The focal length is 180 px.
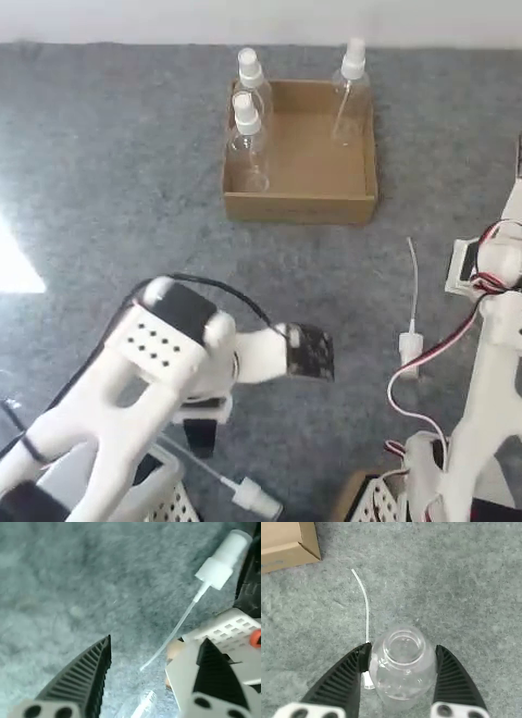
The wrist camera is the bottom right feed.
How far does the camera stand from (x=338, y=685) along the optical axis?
0.091m

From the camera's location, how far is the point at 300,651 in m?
0.239

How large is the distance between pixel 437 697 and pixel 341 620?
0.180 meters

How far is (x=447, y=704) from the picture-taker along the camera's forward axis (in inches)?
3.02

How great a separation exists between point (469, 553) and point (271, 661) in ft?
0.948

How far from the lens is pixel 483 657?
0.780 feet

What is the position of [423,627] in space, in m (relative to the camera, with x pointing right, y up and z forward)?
(0.035, -0.009, 0.236)

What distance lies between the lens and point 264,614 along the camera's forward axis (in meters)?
0.237

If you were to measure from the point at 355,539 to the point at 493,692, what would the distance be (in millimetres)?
263

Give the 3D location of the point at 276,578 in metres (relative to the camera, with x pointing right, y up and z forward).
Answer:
(-0.153, 0.053, 0.236)

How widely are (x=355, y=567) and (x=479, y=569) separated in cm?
15.6

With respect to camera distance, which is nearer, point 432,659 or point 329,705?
point 329,705

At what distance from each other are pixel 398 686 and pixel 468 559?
18.8 centimetres

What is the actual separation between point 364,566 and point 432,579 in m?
0.089

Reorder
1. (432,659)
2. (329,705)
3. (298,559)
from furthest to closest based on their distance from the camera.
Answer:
(298,559) > (432,659) > (329,705)

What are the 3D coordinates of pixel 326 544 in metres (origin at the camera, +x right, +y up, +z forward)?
(-0.088, 0.096, 0.233)

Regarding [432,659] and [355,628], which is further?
[355,628]

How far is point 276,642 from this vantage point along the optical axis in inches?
9.39

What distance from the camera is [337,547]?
0.233 m

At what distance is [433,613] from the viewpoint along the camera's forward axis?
0.235m

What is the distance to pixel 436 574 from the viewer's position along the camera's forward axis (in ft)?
0.765

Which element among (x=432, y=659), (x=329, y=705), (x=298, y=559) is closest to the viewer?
(x=329, y=705)

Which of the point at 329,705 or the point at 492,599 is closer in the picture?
the point at 329,705
